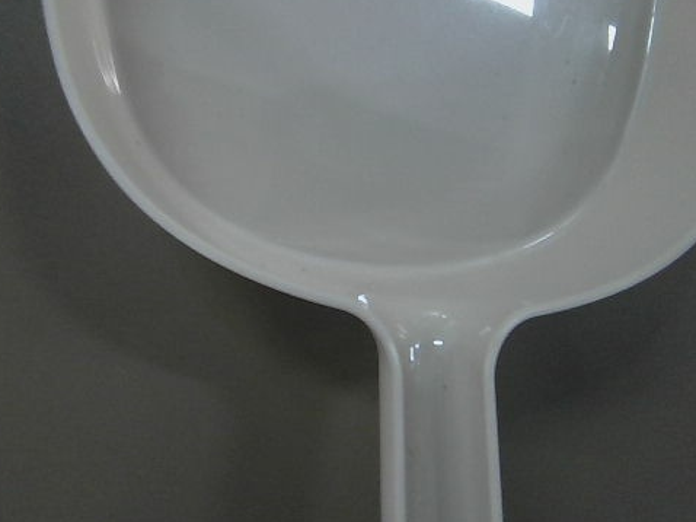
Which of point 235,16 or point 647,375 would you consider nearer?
point 235,16

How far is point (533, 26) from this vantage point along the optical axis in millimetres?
245

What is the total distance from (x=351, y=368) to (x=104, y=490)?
9.4 centimetres

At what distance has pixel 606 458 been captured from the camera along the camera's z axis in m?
0.261

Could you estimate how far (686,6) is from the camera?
253 mm

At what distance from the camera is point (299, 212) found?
8.92 inches

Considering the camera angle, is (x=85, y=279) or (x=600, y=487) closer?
(x=85, y=279)

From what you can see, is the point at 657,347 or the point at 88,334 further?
the point at 657,347

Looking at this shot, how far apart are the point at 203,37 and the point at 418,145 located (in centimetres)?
8.1

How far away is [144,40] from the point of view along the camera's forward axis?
0.220m

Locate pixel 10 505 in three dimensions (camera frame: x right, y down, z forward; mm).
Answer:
(-111, 81, 217)

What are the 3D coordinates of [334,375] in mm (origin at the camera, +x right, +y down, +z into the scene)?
(-5, 40, 238)

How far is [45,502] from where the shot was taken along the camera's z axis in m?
0.219

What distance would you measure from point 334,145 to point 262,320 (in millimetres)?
65

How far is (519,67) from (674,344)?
0.396ft

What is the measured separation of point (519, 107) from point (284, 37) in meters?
0.085

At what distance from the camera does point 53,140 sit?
0.715 ft

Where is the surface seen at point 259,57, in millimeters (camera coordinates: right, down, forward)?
(-30, -68, 226)

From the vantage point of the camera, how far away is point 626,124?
0.823 ft

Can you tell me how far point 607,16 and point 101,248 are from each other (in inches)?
7.76

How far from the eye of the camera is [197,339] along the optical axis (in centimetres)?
22.8
